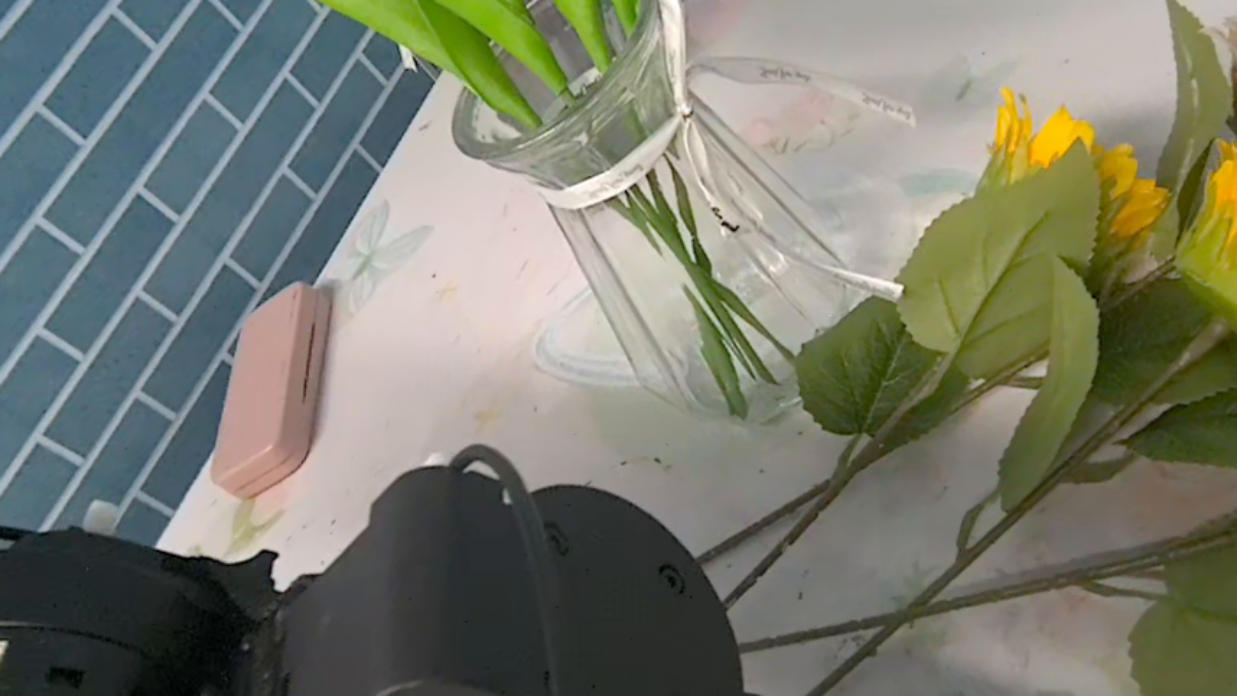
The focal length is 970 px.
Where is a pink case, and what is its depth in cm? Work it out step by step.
Pixel: (277, 348)
Opposite edges: (253, 495), (296, 284)
Span in pixels = √((296 - 253)² + (495 - 284)²) = 215 px
True span ≈ 15.9 cm
Depth = focal length · true span / span in pixels = 970 · 15.9 / 215 = 71.7 cm
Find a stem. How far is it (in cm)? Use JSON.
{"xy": [1162, 552], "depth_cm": 33.7}
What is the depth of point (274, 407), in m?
0.668
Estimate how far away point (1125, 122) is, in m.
0.439
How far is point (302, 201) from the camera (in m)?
0.847
